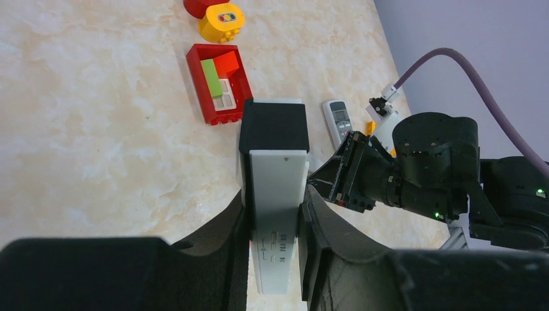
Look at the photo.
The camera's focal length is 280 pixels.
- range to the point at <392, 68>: 72.9 centimetres
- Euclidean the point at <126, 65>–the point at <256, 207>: 30.0 centimetres
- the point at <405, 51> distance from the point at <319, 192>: 58.7 centimetres
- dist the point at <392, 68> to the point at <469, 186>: 55.4 centimetres
